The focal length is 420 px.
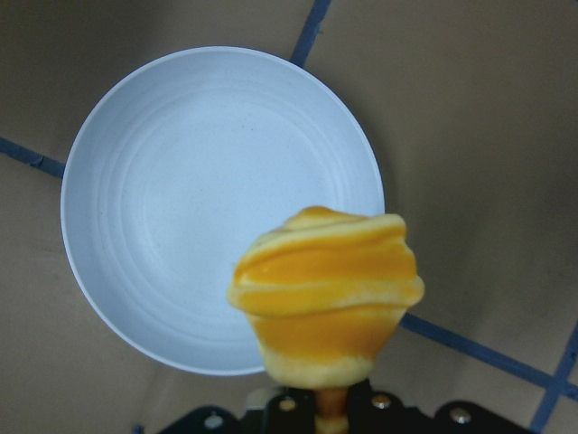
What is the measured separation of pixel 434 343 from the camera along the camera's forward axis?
0.925 feet

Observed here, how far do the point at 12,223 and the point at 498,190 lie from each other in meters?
0.331

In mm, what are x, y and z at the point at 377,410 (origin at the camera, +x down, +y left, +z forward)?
(50, -23, 110)

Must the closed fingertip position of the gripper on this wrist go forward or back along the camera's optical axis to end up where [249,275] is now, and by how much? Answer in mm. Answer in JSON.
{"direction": "back", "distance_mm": 37}

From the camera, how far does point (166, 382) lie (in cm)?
29.2

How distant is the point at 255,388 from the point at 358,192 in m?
0.152

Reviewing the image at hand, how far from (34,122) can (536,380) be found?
0.383 metres

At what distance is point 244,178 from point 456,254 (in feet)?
0.490

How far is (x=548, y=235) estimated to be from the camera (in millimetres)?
274

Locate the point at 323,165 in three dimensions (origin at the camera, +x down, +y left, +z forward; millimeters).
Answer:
(-34, -22, 273)

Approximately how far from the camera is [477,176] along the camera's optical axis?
27.3 centimetres

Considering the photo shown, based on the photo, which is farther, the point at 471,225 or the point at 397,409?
the point at 471,225

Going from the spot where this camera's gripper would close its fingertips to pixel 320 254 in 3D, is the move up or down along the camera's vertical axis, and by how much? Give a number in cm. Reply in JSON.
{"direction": "up", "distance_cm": 4.8}

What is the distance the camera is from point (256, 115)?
0.272 meters

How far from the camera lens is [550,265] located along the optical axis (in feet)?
0.902

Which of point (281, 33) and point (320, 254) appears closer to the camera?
point (320, 254)

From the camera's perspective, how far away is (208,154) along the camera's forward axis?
0.279 m

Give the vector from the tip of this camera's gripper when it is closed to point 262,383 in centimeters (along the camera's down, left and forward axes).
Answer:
(5.6, 3.1, 12.8)

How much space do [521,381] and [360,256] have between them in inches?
9.27

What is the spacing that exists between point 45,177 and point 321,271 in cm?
25.3

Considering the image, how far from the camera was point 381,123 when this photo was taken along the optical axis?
0.901 ft

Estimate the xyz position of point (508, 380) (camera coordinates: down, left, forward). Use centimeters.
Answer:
(10.9, -14.7, 28.1)

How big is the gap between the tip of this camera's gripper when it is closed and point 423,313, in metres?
0.143

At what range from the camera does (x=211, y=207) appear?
0.282 m
